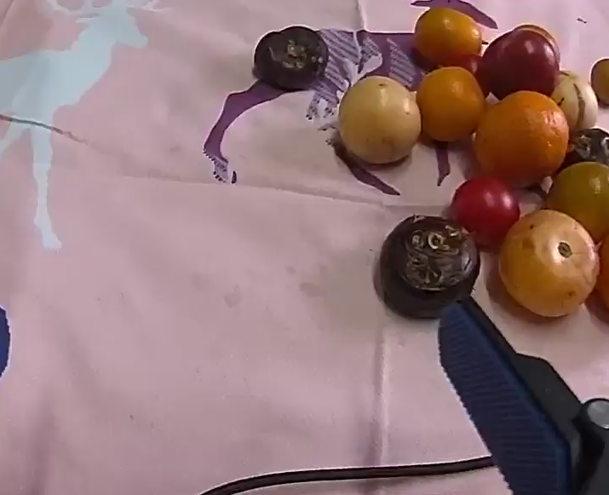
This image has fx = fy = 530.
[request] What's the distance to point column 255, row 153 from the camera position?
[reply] Looking through the camera, point column 255, row 153 is about 0.248m away.
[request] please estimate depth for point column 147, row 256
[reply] Point column 147, row 256 sits 0.213m from the camera.
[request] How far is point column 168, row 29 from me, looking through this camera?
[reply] The distance between the lens and point column 168, row 29 is 0.305m.
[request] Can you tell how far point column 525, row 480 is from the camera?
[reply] As far as I can tell, point column 525, row 480 is 0.080m from the camera.
